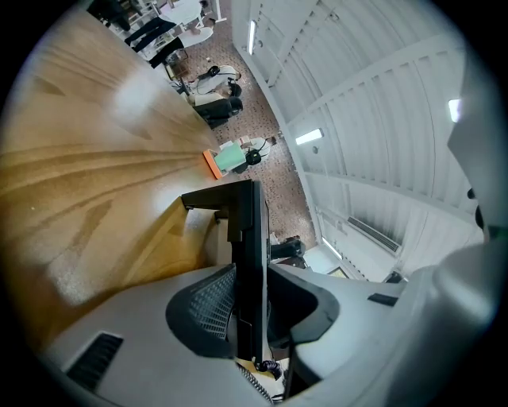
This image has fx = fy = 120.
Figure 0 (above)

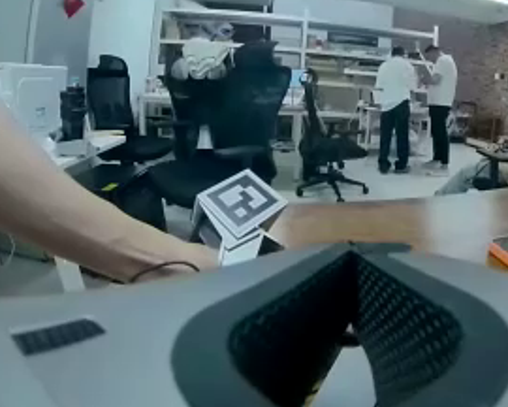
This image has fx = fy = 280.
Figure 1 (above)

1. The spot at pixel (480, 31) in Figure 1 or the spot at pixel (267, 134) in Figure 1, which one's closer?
The spot at pixel (267, 134) in Figure 1 sits closer.
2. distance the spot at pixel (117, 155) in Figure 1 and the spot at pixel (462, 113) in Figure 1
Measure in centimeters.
approx 472 cm
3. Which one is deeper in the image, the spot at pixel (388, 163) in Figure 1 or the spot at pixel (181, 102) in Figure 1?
The spot at pixel (388, 163) in Figure 1 is the farther one.
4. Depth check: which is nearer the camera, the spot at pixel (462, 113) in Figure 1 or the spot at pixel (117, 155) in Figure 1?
The spot at pixel (117, 155) in Figure 1 is nearer the lens.
